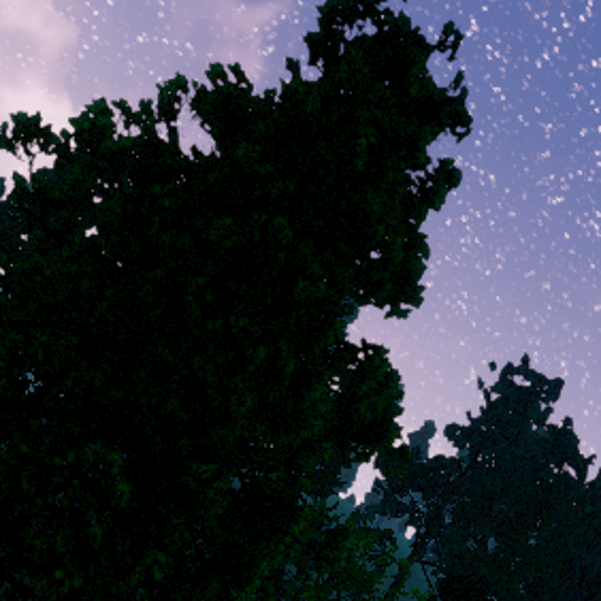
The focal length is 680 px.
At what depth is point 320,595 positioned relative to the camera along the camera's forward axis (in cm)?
4941

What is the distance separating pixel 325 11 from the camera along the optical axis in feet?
58.4

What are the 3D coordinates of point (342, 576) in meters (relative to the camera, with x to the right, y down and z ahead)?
(3.66, 20.57, 50.61)

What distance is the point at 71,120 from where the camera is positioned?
11.7 metres

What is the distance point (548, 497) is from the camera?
2883 inches

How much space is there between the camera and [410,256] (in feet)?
54.9

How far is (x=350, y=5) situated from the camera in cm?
1776

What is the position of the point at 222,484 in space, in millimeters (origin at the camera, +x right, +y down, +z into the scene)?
(-1163, 3139, 11915)

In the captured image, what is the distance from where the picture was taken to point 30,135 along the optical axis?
16244 mm

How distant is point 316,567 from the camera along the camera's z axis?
163ft

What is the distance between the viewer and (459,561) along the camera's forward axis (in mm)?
73202
